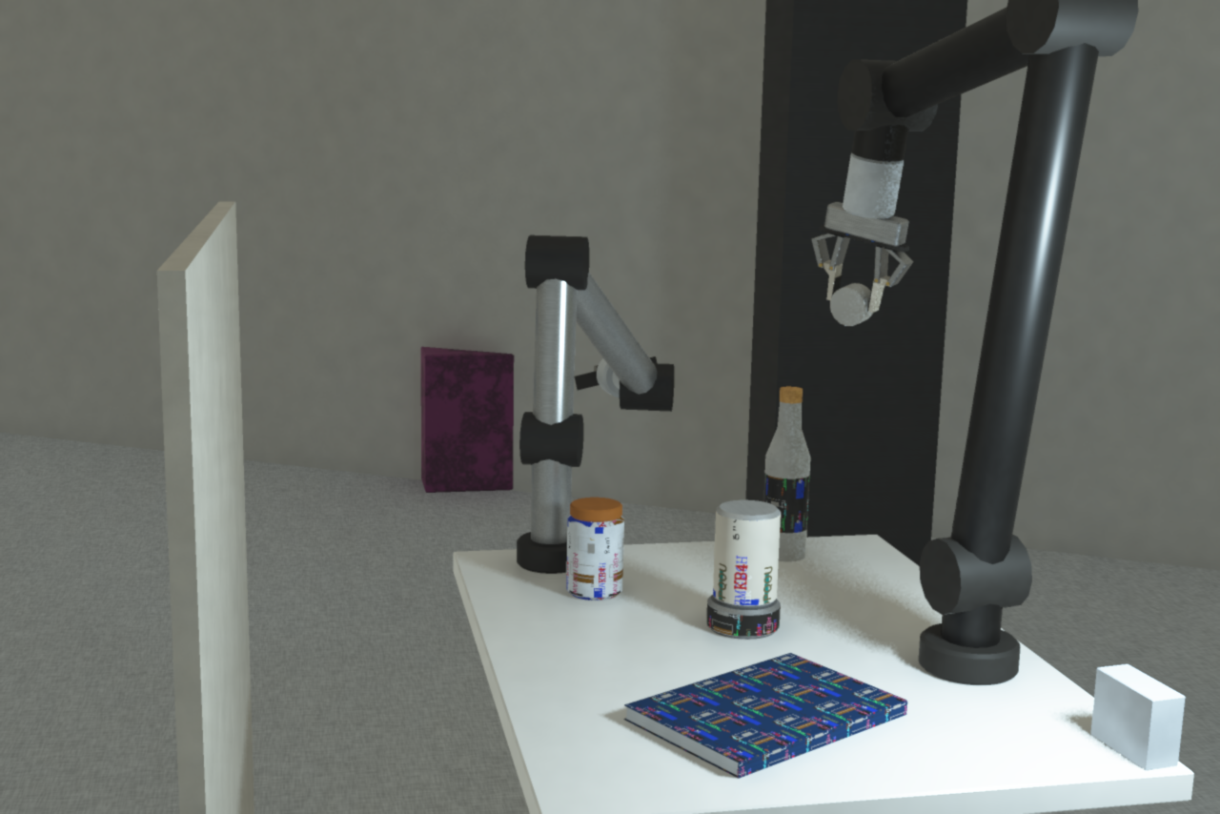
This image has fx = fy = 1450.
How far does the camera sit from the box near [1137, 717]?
1.35m
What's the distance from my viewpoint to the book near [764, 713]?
1.41m
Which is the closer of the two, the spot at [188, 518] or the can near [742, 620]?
the spot at [188, 518]
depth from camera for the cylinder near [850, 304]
1.77m
